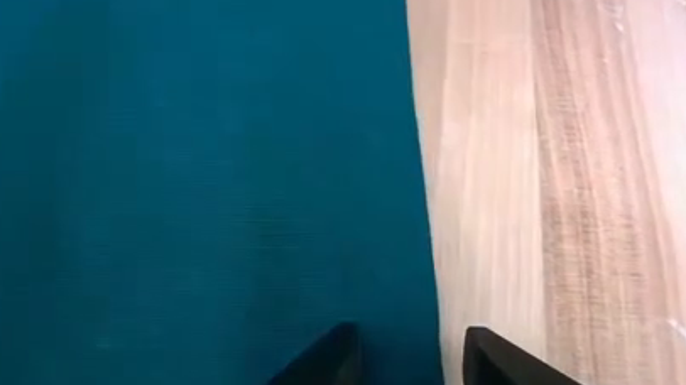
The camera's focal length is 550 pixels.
Question: From what the wrist cam shows, up or down to be dead-on the cloth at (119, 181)?
Answer: up

Question: Teleop check — nudging the hand 4.3 centimeters forward, would it still be short of the cloth? Write 1 for yes and 0 for no.
Answer: 0

Question: How far across, left or right, is the cloth from the jaws? Answer in centimeters. Use signs: + is right.
Answer: -6

